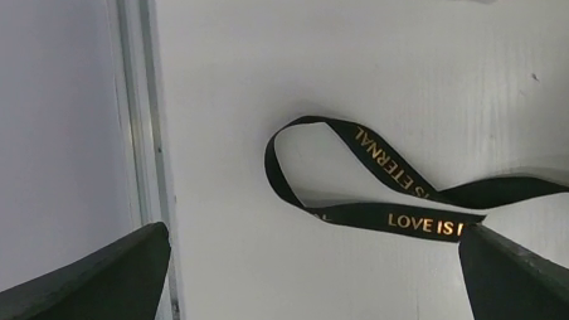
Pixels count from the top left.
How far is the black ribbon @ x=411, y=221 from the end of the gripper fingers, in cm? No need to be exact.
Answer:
24 cm
